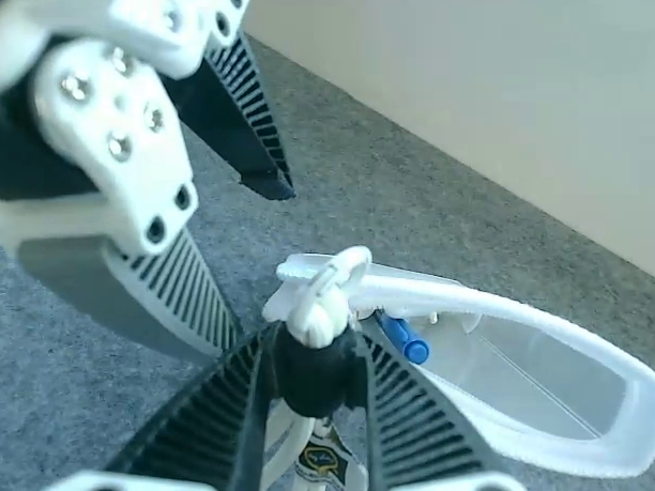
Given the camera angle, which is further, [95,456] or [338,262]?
[95,456]

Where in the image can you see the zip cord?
(317, 302)

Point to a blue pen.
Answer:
[402,338]

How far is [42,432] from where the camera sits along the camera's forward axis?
23.4 cm

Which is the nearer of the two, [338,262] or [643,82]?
[338,262]

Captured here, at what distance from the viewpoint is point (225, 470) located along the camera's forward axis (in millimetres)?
82

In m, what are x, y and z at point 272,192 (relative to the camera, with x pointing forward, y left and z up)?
(0.187, 0.021, 0.021)

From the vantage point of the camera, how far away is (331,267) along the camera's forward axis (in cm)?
12.5

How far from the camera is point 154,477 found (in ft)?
0.25

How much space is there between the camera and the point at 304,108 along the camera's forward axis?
51.6cm

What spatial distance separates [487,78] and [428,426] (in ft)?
1.41

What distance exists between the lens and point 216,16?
5.13 inches

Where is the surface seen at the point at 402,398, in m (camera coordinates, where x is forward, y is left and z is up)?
(0.096, -0.015, -0.031)

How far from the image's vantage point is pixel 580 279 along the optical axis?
1.352 feet

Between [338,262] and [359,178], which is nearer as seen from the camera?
[338,262]

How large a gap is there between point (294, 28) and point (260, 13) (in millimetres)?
52

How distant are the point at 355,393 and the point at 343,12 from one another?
481 millimetres

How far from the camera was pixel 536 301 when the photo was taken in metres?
0.38

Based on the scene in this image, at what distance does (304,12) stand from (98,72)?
509 mm
